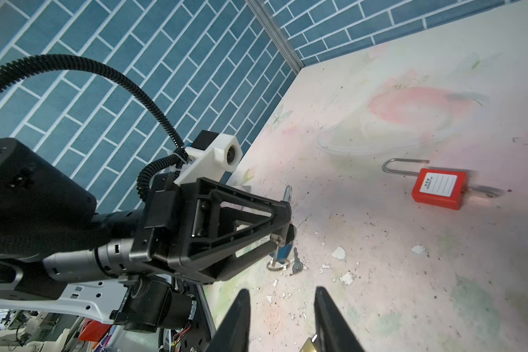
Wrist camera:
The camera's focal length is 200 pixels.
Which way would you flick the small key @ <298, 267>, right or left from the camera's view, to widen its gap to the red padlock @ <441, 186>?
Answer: Left
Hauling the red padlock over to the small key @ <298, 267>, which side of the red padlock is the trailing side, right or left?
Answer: Right
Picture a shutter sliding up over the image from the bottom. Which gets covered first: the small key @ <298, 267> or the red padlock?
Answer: The small key
